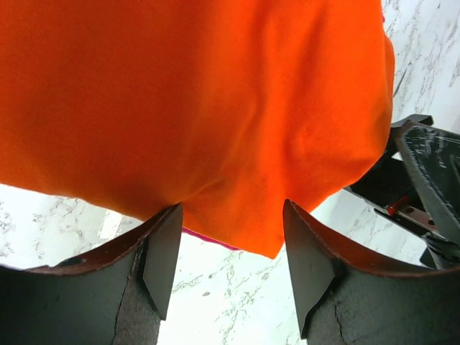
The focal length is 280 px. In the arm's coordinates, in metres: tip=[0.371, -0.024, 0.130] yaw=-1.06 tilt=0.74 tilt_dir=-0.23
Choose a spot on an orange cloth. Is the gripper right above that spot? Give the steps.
Orange cloth: at (226, 108)
Going straight down, the gripper lands at: (219, 200)
Gap right in the image ≈ 0.000 m
Gap up in the image ≈ 0.051 m
Image right, in the arm's axes = (cos(yaw), sin(yaw)) = (cos(-1.06), sin(-1.06)) = (0.489, -0.872)
Image up, in the arm's axes = (-sin(yaw), cos(yaw)) = (0.872, 0.489)
Move = gap right · image right + gap up · image up = 0.000 · (0.489, -0.872) + 0.051 · (0.872, 0.489) = (0.044, 0.025) m
Target = tip + move = (0.371, -0.024) + (0.044, 0.025) = (0.415, 0.001) m
Length of the move = √(0.044² + 0.025²) = 0.051 m
Lined up (within 0.02 m)? 0.051 ≥ 0.02, so no
